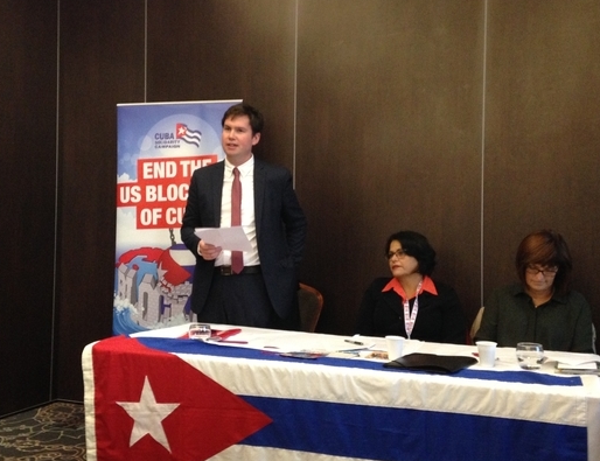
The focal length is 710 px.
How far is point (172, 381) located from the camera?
238 cm

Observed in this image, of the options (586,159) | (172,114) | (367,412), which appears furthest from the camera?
(172,114)

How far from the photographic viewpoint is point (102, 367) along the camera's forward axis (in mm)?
2472

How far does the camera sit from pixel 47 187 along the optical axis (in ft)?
14.7

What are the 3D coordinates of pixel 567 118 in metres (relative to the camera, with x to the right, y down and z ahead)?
(1.29, -0.54, 3.45)

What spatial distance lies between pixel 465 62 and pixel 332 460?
229cm

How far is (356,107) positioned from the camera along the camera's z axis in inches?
152

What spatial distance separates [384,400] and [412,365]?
0.46 feet

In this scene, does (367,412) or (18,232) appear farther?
(18,232)

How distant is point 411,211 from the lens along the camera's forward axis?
375cm

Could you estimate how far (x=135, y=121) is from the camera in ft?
13.5

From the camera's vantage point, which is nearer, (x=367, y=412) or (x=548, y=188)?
(x=367, y=412)

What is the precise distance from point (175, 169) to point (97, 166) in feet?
2.42

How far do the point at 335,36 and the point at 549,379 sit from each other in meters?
2.46

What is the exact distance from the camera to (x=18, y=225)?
13.9 ft

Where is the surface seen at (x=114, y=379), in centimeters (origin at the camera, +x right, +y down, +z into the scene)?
(-64, 52, 245)

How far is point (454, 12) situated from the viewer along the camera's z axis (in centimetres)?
366

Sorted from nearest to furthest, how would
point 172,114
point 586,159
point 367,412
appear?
point 367,412 < point 586,159 < point 172,114

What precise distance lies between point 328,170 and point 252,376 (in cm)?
187

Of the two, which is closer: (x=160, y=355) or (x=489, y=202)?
(x=160, y=355)

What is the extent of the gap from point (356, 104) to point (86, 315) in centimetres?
216

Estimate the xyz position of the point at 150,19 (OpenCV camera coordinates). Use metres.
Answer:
(-0.92, -1.29, 4.33)

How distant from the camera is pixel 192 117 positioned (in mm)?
3987
